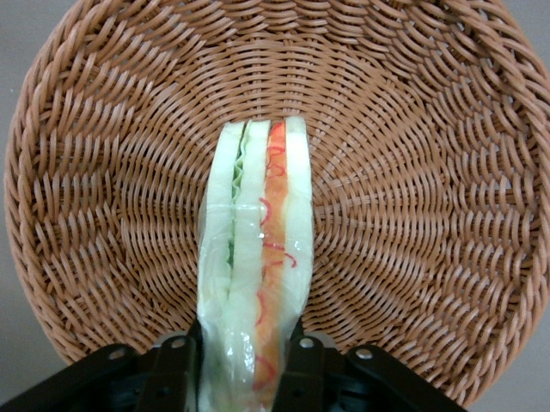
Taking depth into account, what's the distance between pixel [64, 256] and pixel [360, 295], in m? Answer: Best guess: 0.185 meters.
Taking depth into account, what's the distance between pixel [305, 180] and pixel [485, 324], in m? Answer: Best guess: 0.135 meters.
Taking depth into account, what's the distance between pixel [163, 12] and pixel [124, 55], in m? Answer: Best guess: 0.031 meters.
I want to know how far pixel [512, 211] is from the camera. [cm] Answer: Pixel [512, 211] sits about 17.8 centimeters away.
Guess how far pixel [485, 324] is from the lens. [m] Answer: About 0.186 meters.
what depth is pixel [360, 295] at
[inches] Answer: It's roughly 8.7 inches from the lens.
